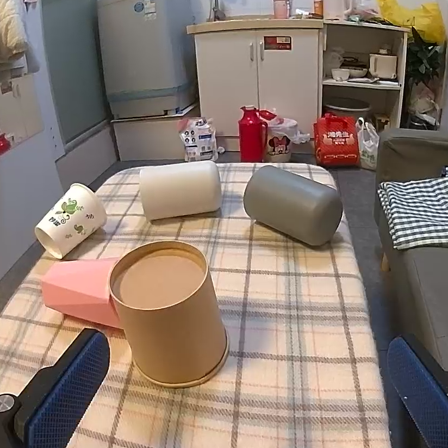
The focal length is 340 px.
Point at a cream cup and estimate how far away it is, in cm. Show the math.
Pixel: (181, 190)
Endpoints: (139, 195), (220, 185)
Size in pixels = sqrt((220 - 139)^2 + (195 - 185)^2) = 82 px
Physical size ≈ 10.5 cm
Depth = focal length * physical size / size in pixels = 340 * 10.5 / 82 = 43.5 cm
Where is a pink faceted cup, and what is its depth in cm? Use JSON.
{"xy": [82, 293], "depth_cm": 26.7}
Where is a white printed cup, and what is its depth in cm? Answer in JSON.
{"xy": [69, 219], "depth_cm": 37.3}
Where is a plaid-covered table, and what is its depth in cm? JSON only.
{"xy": [294, 415], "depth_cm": 22.3}
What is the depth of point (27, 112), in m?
1.194
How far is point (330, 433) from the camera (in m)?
0.208
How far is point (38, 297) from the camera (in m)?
0.329
